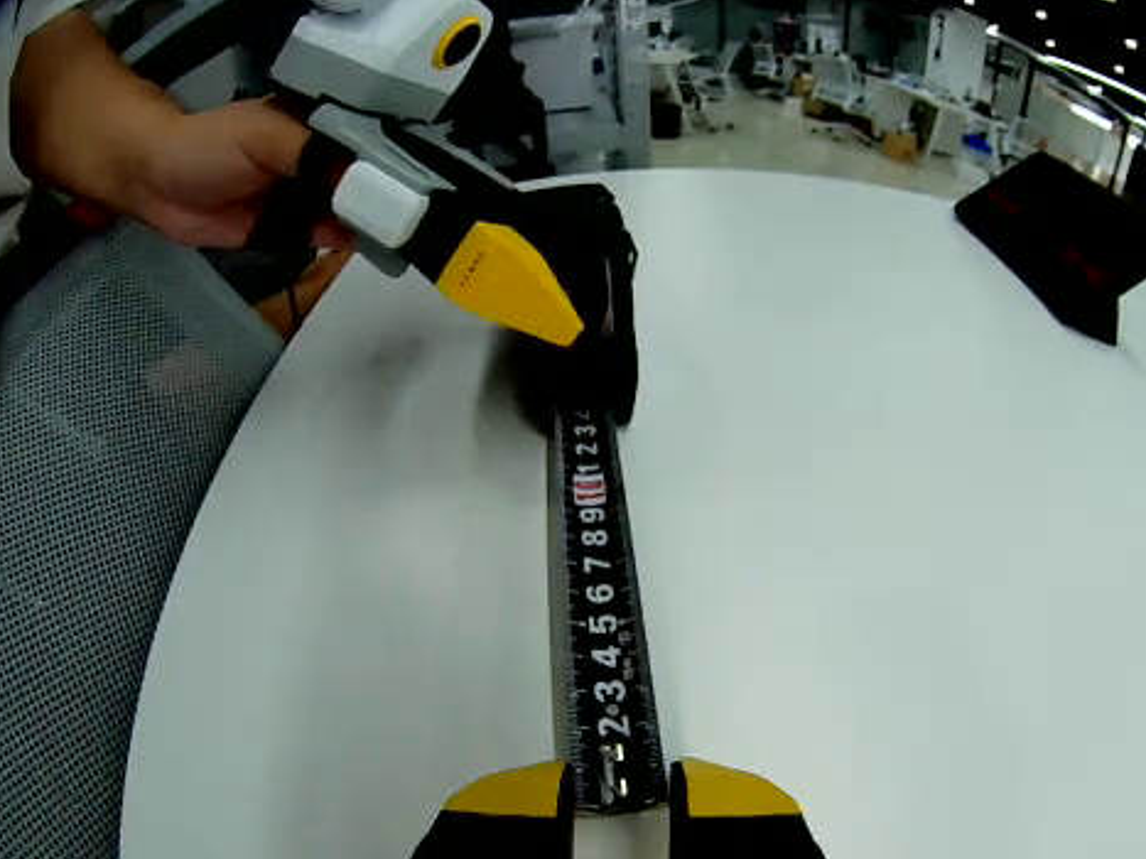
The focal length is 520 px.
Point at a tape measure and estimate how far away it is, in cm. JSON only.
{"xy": [612, 752], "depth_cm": 11.6}
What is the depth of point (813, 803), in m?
0.12
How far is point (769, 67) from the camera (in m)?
3.69
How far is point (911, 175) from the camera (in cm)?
255.0
